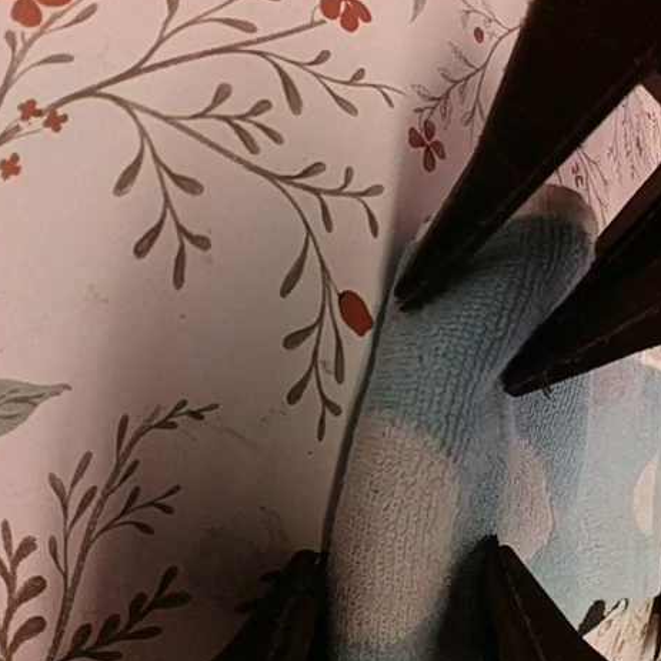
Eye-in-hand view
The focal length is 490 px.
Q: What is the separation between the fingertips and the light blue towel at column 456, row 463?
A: about 2.7 cm
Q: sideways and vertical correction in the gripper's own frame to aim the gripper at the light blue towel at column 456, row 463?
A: right by 1.0 cm and up by 2.3 cm
